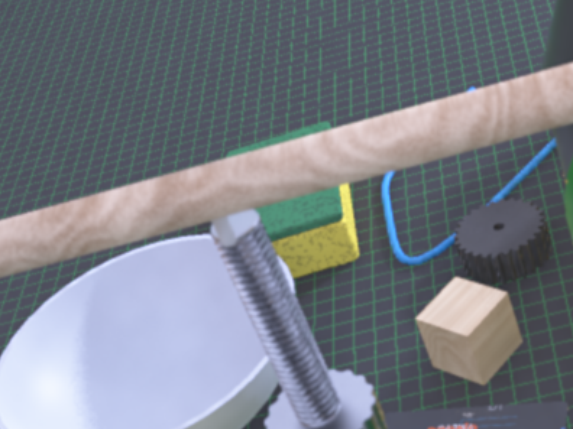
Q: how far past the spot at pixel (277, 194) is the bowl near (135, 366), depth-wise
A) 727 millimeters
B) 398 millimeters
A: B
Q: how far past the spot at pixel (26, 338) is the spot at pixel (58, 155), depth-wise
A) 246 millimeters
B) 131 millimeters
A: A
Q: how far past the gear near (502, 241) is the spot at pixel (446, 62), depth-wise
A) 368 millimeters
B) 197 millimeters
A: B
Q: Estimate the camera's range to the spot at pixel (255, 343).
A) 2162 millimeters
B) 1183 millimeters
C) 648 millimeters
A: C
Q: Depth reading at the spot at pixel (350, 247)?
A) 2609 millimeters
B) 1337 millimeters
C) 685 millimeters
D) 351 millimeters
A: C
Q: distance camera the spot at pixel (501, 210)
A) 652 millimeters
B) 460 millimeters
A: A
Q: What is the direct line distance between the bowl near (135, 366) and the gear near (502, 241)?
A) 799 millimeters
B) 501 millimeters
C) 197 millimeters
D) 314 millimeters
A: C
